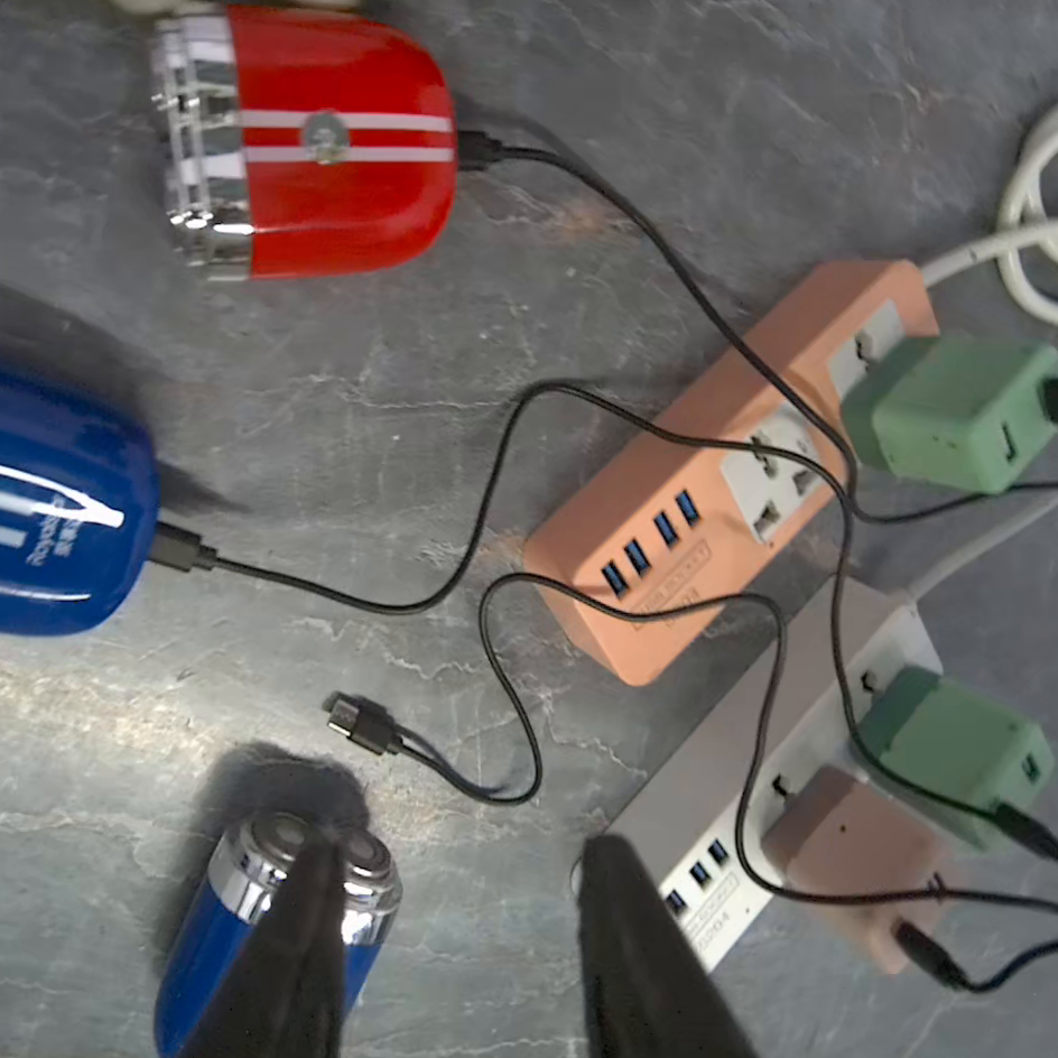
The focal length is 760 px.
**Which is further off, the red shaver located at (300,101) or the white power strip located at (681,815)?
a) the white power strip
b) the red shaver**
a) the white power strip

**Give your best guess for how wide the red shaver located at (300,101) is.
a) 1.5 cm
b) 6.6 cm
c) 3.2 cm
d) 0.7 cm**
b) 6.6 cm

